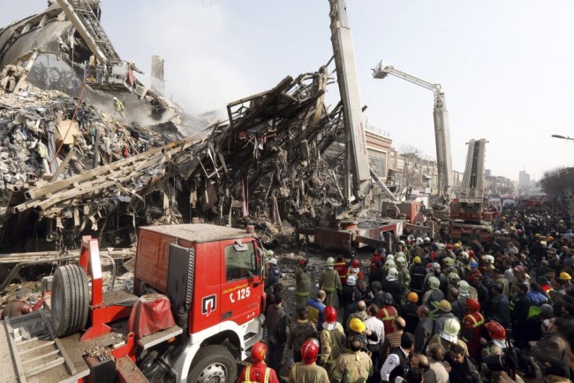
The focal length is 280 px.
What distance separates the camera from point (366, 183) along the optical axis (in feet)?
38.7

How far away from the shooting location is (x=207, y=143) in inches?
417

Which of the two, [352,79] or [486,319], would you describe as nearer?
[486,319]

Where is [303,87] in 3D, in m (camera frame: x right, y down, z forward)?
(0.58, -3.68, 9.99)

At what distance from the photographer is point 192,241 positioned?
3.83m

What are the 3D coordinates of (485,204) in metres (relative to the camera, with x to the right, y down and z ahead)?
(14.60, 0.98, 20.83)

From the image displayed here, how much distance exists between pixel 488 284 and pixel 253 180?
31.7 feet

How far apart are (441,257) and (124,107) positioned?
20.3 m

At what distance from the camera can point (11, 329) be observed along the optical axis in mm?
3277

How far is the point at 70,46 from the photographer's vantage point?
18.5 m

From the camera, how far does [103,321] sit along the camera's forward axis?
3.77m

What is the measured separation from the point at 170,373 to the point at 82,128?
479 inches

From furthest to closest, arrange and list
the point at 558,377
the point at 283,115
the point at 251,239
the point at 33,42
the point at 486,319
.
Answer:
the point at 33,42, the point at 283,115, the point at 486,319, the point at 251,239, the point at 558,377

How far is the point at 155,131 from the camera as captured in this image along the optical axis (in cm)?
1762

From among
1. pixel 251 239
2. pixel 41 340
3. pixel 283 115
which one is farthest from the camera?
pixel 283 115

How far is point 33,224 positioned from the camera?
8.93 meters

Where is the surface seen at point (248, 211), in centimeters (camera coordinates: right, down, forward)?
(-184, 97, 1355)

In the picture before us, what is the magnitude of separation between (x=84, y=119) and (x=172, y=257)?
38.5 ft

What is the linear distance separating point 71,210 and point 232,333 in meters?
6.83

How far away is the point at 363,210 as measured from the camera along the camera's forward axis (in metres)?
11.9

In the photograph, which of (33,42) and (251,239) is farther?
(33,42)

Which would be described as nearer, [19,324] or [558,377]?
[558,377]

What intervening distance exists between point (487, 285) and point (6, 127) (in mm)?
15672
